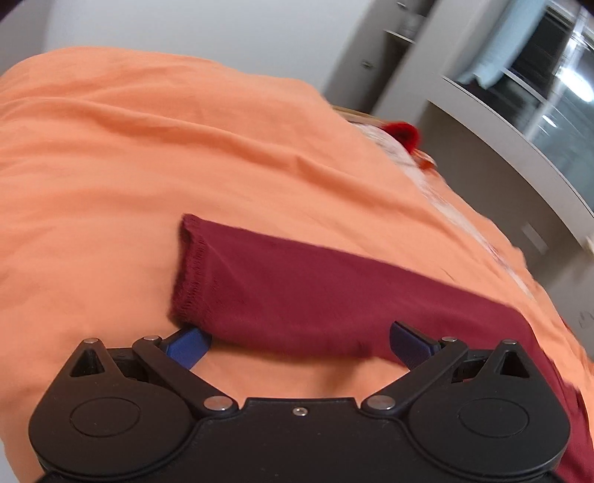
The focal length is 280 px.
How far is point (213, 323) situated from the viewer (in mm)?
138

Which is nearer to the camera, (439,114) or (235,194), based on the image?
(235,194)

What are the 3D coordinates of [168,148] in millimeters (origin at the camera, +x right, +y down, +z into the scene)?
(-125, -101, 224)

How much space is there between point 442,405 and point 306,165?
0.294 meters

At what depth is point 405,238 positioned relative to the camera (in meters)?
0.352

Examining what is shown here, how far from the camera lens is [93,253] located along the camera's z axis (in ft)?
0.417

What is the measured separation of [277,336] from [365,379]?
7.1cm

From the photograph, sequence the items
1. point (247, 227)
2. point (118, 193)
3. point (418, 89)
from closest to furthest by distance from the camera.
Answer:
point (118, 193), point (247, 227), point (418, 89)

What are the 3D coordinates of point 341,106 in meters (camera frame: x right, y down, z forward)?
(0.274, -1.051, 1.738)

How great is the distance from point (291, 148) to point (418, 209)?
214mm

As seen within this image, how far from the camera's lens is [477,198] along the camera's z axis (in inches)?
70.27

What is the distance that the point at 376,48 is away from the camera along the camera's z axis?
56.11 inches

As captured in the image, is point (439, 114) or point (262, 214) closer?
point (262, 214)

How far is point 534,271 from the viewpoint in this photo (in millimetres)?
1532

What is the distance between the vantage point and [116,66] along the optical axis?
0.201 m

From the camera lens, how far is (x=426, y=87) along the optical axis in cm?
132.2

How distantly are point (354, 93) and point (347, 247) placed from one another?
184.6 cm
